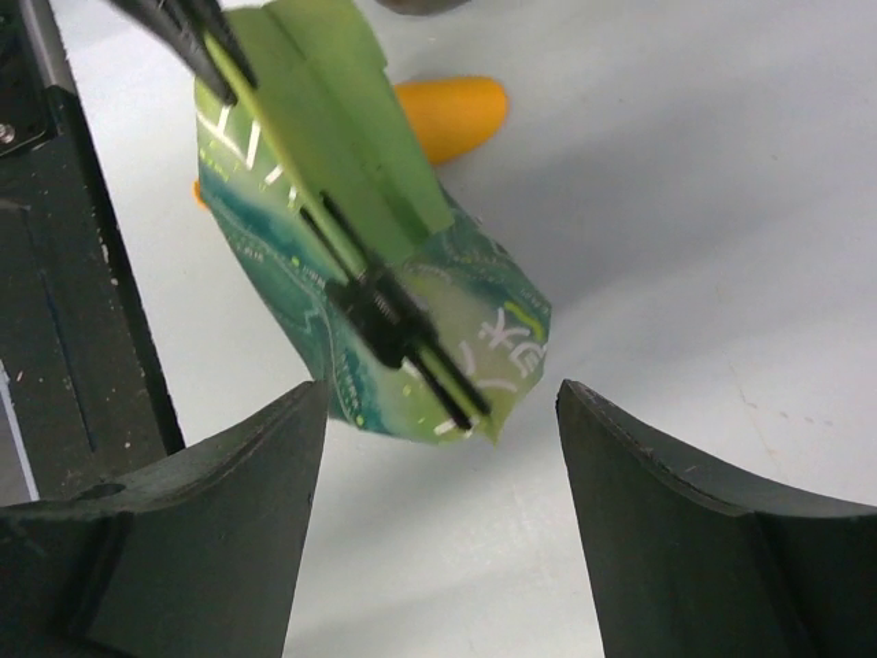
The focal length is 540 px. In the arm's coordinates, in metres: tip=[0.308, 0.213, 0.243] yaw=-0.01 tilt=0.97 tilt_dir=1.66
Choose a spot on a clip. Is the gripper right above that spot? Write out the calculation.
Clip: pixel (398, 336)
Going straight down, the gripper lands at: (452, 379)
Gap right in the picture ≈ -0.017 m
Gap up in the picture ≈ 0.015 m
Picture right, in the arm's axes = (cos(yaw), sin(yaw)) = (cos(-0.01), sin(-0.01)) = (1.000, -0.010)
Picture up, in the arm's axes = (-sin(yaw), cos(yaw)) = (0.010, 1.000)
Move = gap right * picture right + gap up * picture up = -0.017 * (1.000, -0.010) + 0.015 * (0.010, 1.000) = (-0.017, 0.015) m
Target = tip + move = (0.308, 0.213) + (-0.017, 0.015) = (0.291, 0.228) m
Length of the move = sqrt((-0.017)^2 + 0.015^2) = 0.023 m
Lined up (within 0.02 m)? 0.023 >= 0.02, so no
